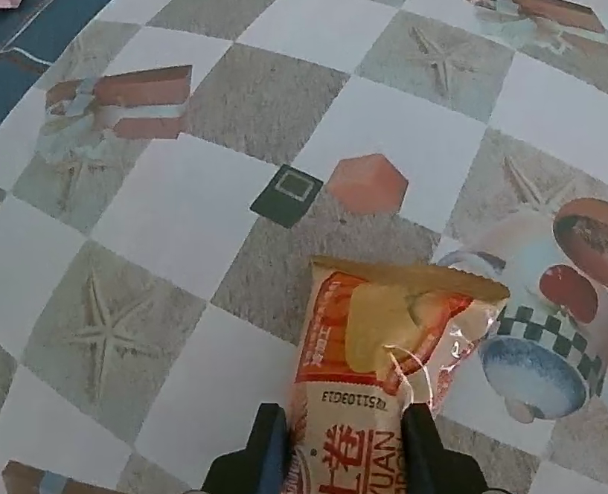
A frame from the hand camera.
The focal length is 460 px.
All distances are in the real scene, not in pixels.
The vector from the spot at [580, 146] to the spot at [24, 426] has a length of 27.4 cm.
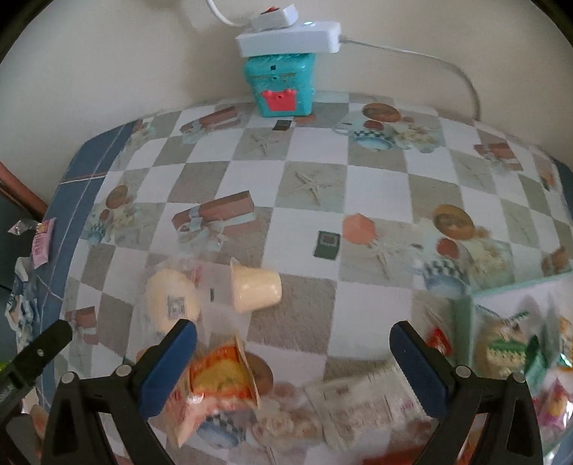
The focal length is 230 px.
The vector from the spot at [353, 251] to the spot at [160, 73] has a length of 41.0 cm.
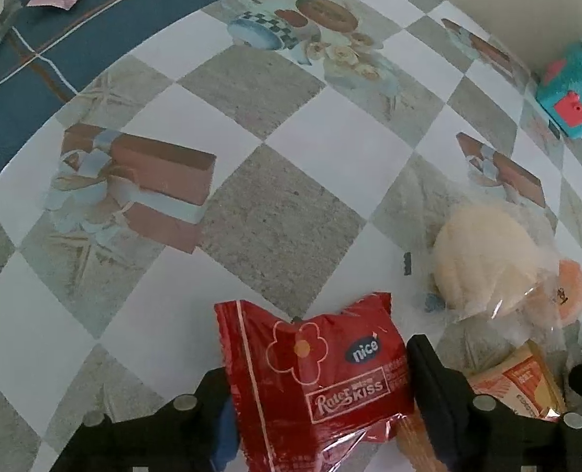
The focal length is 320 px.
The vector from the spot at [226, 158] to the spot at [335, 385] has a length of 11.5 cm.
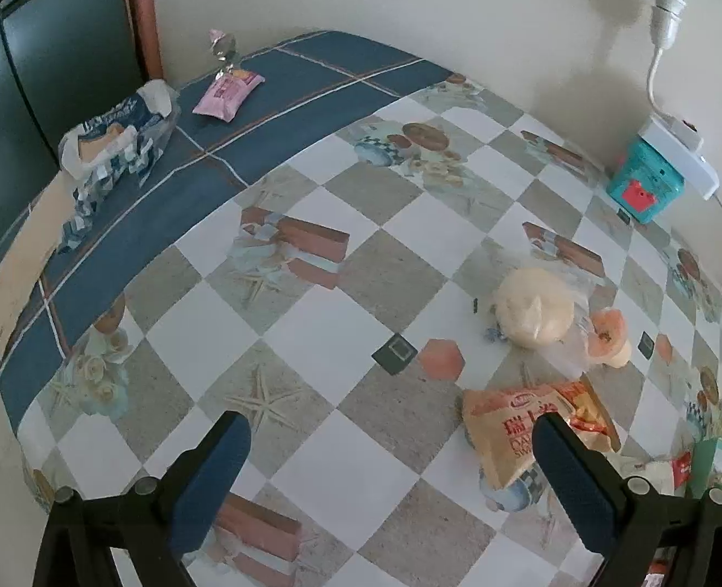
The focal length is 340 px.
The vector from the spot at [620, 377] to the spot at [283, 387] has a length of 26.7 cm.
